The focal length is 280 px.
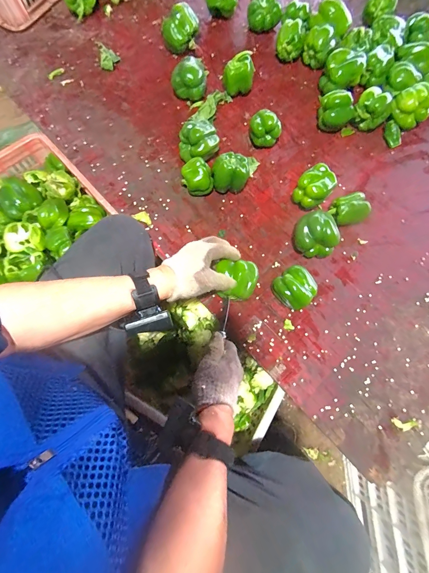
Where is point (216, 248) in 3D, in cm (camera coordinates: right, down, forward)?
(0.3, -6.0, 45.2)

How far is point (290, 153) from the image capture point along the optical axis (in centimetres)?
62.6

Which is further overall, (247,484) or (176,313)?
(176,313)

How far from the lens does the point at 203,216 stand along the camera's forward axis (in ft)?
1.922

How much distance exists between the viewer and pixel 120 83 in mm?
682

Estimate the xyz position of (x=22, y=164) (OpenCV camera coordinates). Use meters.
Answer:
(-0.496, -0.315, 0.731)

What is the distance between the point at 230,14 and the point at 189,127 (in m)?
0.410

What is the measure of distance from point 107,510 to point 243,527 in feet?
0.654

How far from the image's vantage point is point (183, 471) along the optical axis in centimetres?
35.6

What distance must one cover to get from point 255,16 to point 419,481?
41.80 inches

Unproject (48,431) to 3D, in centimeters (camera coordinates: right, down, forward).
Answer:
(-15.4, 13.4, 26.3)

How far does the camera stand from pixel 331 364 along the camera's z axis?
1.629ft

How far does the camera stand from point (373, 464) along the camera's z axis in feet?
1.474

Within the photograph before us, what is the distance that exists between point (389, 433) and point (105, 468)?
1.434 ft

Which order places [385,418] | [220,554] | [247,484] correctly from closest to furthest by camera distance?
[220,554] < [247,484] < [385,418]

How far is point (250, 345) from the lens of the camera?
1.664 ft

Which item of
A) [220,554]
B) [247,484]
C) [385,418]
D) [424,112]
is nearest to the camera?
[220,554]

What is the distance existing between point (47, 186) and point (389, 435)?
0.859 meters

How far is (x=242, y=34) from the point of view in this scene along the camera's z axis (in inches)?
28.55

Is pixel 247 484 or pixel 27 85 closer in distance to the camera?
pixel 247 484

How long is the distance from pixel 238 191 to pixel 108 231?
279 millimetres

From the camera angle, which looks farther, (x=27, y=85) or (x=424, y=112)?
(x=27, y=85)

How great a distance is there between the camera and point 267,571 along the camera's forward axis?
0.327 metres
